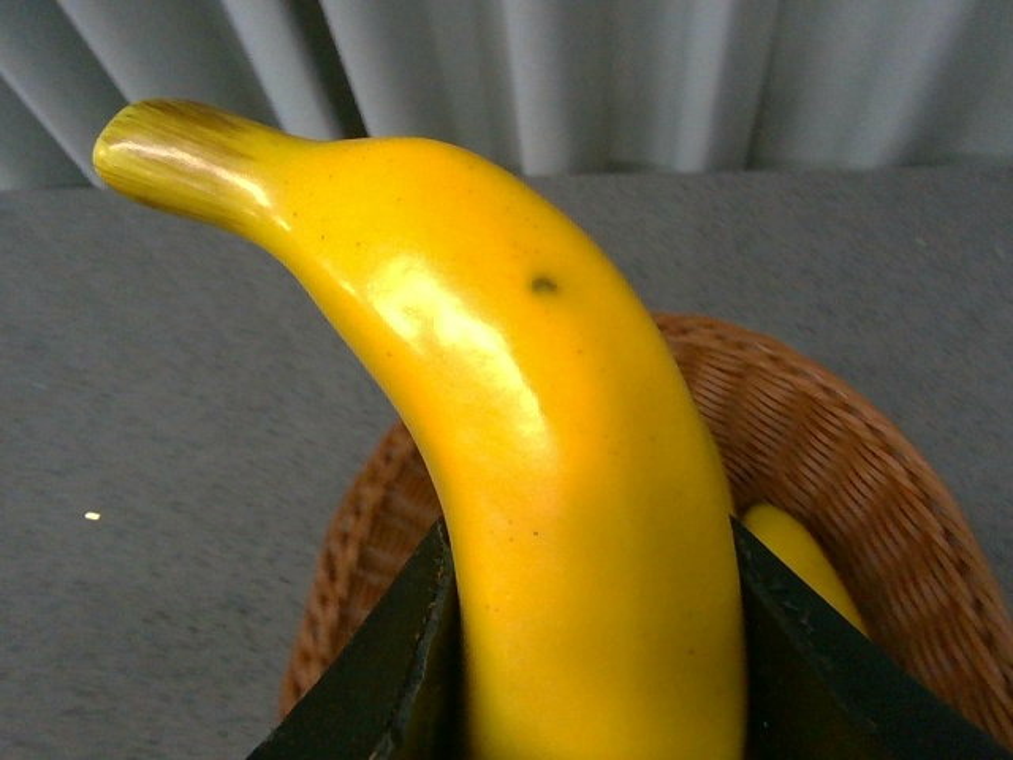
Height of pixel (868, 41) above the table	0.060 metres
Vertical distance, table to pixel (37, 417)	0.000 metres
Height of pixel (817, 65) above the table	0.045 metres
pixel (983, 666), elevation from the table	0.058 metres
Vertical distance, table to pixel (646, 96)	0.038 metres
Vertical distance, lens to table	0.304 metres
